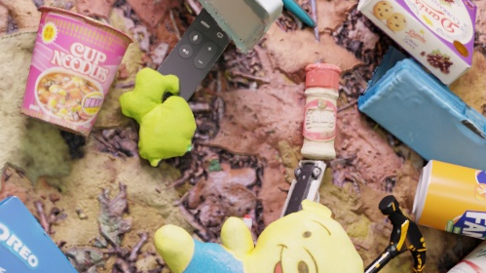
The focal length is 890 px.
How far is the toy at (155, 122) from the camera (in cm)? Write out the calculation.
Edge pixels: (142, 68), (179, 156)
True size parallel to the image plane ≈ 10.2 cm
Size in the image = √((179 - 142)² + (156 - 68)²) = 95 px
Distance = focal length · true size / size in the image = 890 · 10.2 / 95 = 95.6 cm
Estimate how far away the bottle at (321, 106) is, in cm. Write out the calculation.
Edge pixels: (323, 63), (318, 160)
True size parallel to the image plane ≈ 11.3 cm
Size in the image = √((323 - 318)² + (160 - 63)²) = 97 px
Distance = focal length · true size / size in the image = 890 · 11.3 / 97 = 103.7 cm
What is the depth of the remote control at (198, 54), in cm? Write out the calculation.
Edge pixels: (225, 32), (179, 94)
True size parallel to the image plane ≈ 8.5 cm
Size in the image = √((225 - 179)² + (94 - 32)²) = 77 px
Distance = focal length · true size / size in the image = 890 · 8.5 / 77 = 98.2 cm
